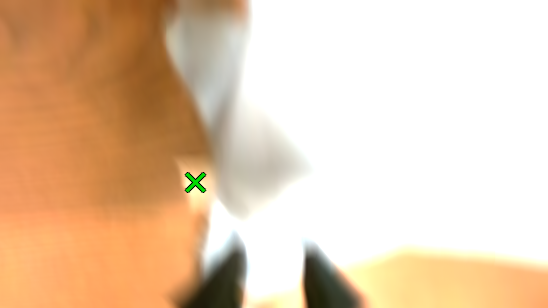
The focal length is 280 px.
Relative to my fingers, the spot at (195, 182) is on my left.
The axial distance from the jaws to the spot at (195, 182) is 0.081 m.
